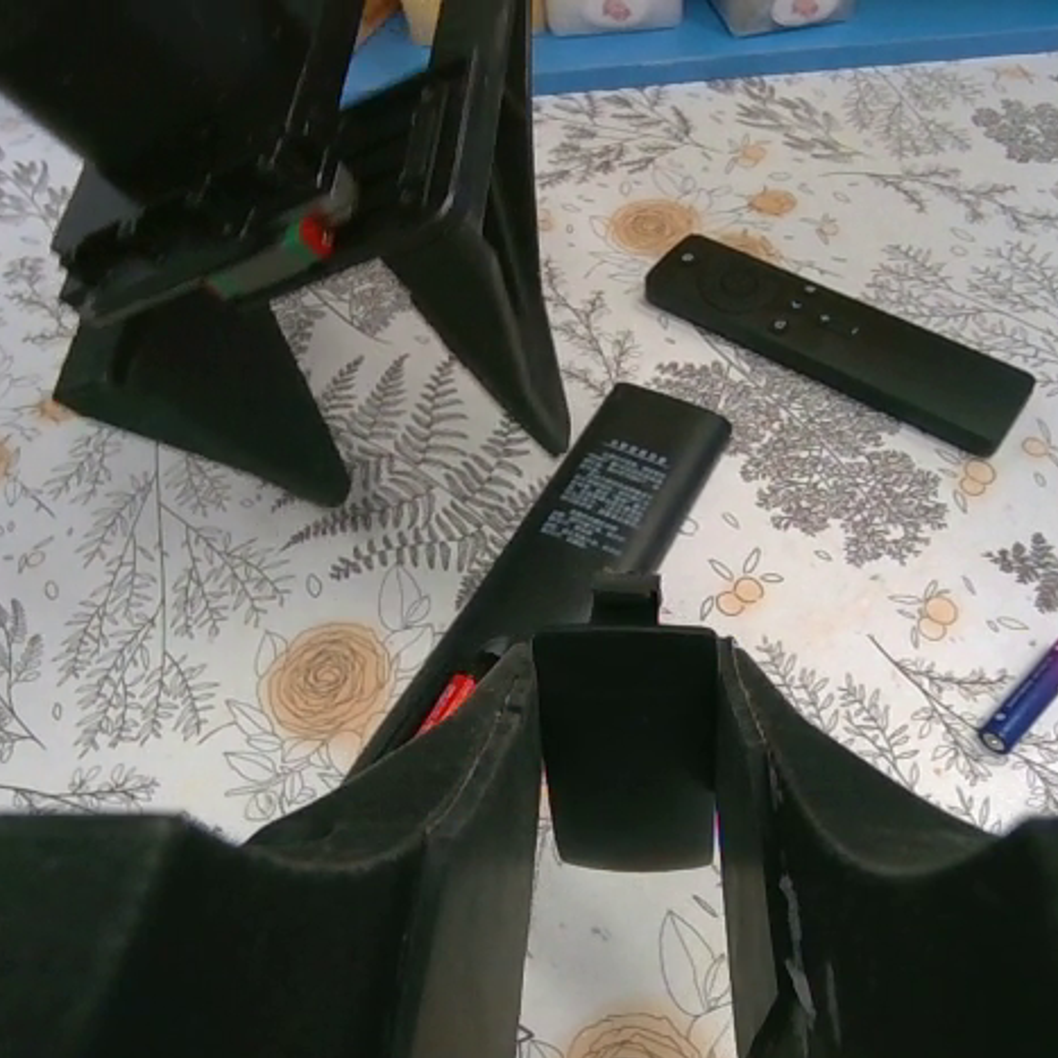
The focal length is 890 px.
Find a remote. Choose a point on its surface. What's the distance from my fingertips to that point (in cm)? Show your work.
Where the fingertips would meet: pixel (631, 668), depth ≈ 14.9 cm
Remote: pixel (959, 395), depth ≈ 31.3 cm
Forward = object depth − fingertip depth = 31.3 − 14.9 = 16.4 cm
Right of the fingertips ≈ 11.4 cm
Down from the fingertips ≈ -7.5 cm
Straight-line distance = √(forward² + right² + down²) = √(16.4² + 11.4² + (-7.5)²) = 21.3 cm
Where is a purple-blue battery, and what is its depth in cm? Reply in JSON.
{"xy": [1013, 719], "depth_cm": 25.1}
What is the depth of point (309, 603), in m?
0.290
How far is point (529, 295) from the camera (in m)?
0.224
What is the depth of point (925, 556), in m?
0.292
